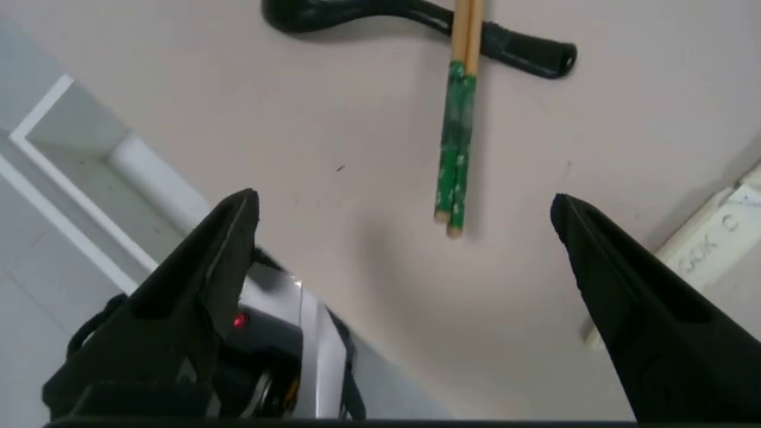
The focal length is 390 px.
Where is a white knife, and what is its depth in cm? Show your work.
Location: (719, 226)
Opposite edges: (704, 206), (748, 251)
Span in the image = sqrt((748 - 704)**2 + (251 - 206)**2) = 63 px
Real span ~ 2.9 cm
Depth = focal length * real span / span in the image = 390 * 2.9 / 63 = 18.0 cm
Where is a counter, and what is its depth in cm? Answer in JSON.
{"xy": [238, 107], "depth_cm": 22.0}
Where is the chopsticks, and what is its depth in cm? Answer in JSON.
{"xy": [458, 119], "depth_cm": 17.9}
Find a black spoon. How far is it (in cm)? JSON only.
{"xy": [530, 52], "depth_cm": 20.0}
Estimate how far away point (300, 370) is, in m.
0.81
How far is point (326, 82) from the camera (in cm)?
21.6
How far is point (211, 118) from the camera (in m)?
0.22
